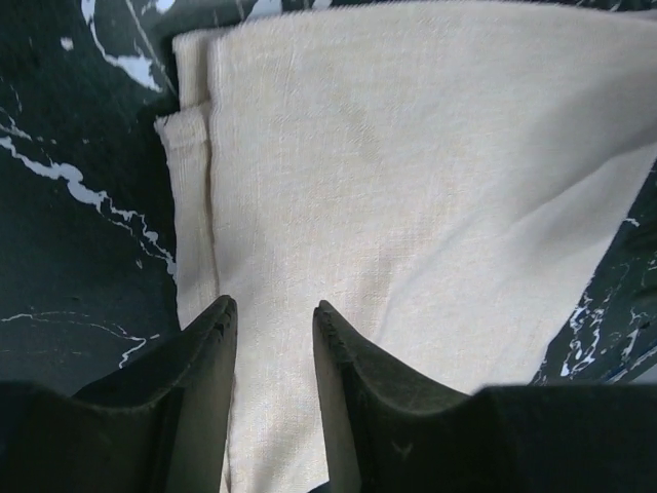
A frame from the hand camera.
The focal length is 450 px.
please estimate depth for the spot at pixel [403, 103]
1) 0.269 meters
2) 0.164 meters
2)
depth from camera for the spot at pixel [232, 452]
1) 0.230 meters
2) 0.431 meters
1)
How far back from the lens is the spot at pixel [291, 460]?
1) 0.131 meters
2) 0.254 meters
2)
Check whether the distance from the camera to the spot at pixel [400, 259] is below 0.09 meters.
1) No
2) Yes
1)
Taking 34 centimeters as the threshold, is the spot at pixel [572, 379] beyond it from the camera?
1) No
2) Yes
2)
